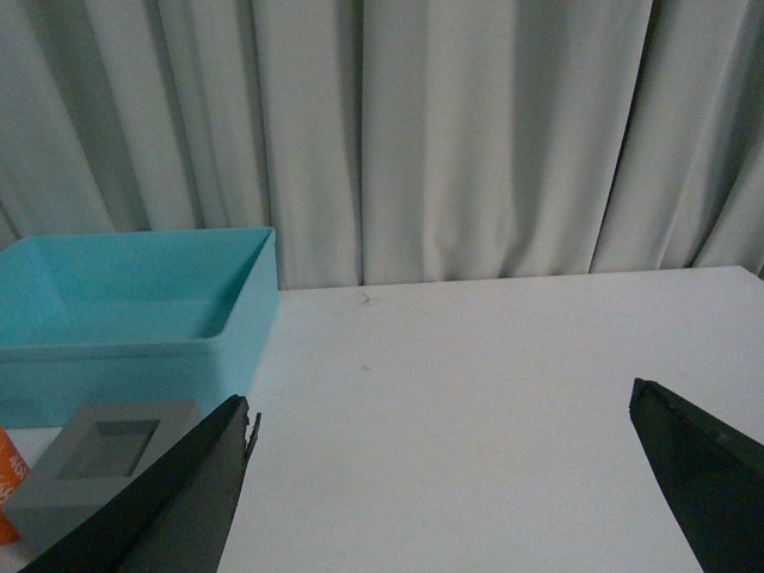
Prompt: Would a 0.08 m advance of the TCP along its approach vector fall short of the square-recess cube near (102, 458)? Return JSON.
Response: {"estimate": true}

Prompt: For alignment with the square-recess cube near (102, 458), what lateral step should the arm take? I need it in m. No need to be exact. Return JSON. Positive means left.
Response: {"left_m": 0.21}

